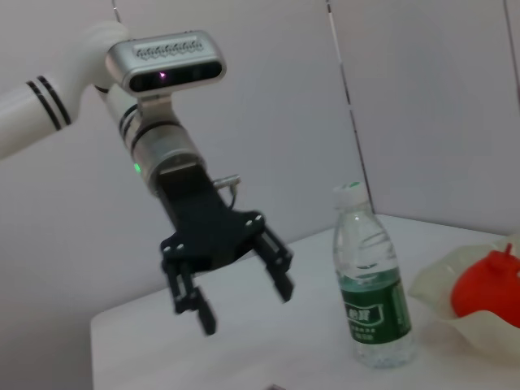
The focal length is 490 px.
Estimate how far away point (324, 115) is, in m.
0.993
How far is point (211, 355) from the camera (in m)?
0.596
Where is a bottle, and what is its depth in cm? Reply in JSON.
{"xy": [370, 280], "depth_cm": 45.5}
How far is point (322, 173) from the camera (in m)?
1.009
